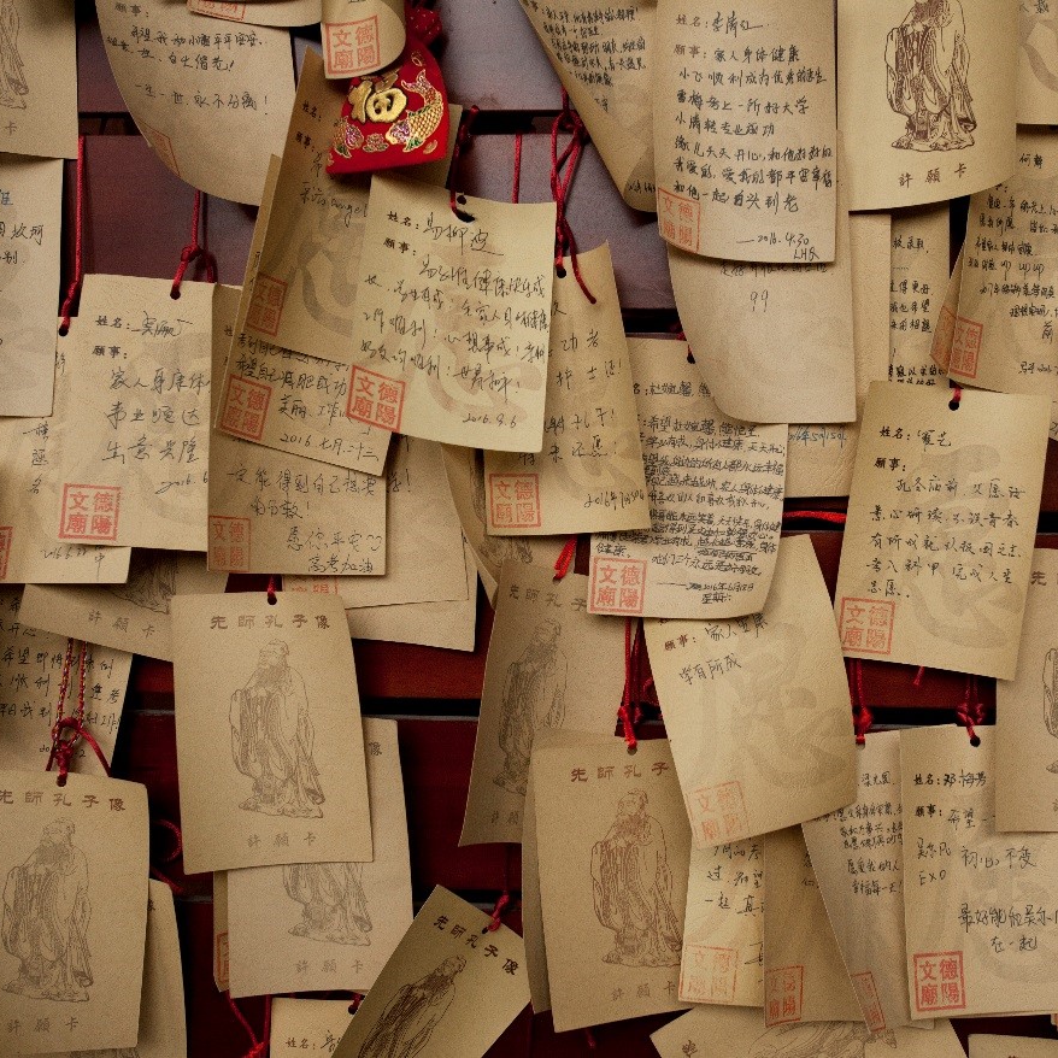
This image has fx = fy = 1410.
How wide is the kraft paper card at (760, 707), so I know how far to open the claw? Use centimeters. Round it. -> 8 cm
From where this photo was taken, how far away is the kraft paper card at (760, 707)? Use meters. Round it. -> 0.62 m
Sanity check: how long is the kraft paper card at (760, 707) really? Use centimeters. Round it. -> 13 cm
